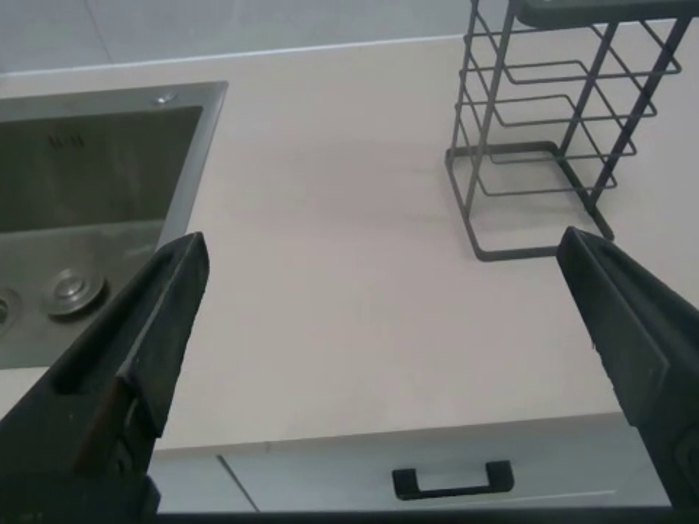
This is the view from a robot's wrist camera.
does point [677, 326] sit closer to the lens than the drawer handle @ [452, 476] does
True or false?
True

